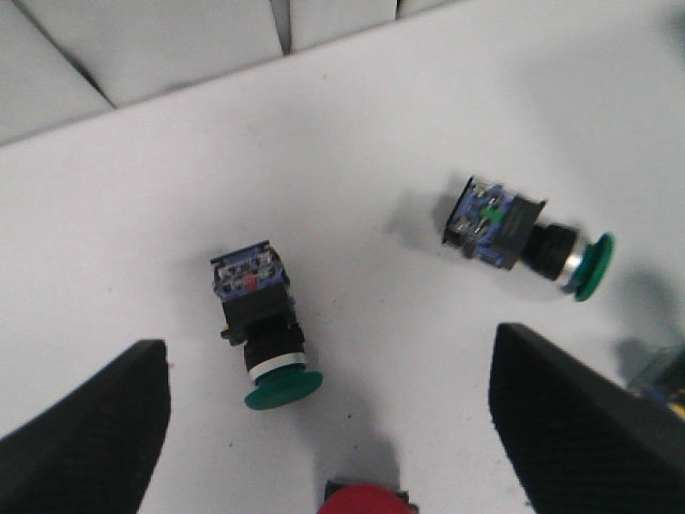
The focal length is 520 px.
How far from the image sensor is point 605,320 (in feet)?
0.91

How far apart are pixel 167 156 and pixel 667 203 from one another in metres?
0.30

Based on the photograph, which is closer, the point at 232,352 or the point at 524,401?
the point at 524,401

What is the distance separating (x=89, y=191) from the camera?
32.3 cm

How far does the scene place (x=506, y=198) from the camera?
10.77 inches

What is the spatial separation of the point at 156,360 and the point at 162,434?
1.4 cm

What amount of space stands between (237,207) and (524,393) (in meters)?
0.24

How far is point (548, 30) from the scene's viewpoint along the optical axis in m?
0.35

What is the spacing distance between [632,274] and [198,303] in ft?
0.78

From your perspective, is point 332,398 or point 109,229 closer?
point 332,398

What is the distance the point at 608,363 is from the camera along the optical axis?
27.0 cm

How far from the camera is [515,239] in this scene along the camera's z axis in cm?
26.4

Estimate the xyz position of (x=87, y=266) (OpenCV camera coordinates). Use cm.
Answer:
(-14.8, 1.9, 30.5)

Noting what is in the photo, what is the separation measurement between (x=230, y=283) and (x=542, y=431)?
0.649 ft

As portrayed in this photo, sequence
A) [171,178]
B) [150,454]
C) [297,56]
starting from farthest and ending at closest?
[297,56] → [171,178] → [150,454]

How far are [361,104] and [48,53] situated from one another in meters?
0.18

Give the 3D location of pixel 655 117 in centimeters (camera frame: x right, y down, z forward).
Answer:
(19.0, -7.1, 32.3)

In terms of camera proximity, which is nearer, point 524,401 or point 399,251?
point 524,401

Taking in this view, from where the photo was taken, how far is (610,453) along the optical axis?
0.07 meters

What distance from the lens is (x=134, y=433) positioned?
89 millimetres

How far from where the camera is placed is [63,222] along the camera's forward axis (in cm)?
31.7

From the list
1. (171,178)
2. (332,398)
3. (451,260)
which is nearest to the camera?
(332,398)

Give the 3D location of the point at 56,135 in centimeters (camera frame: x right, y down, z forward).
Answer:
(-18.4, -6.3, 33.9)
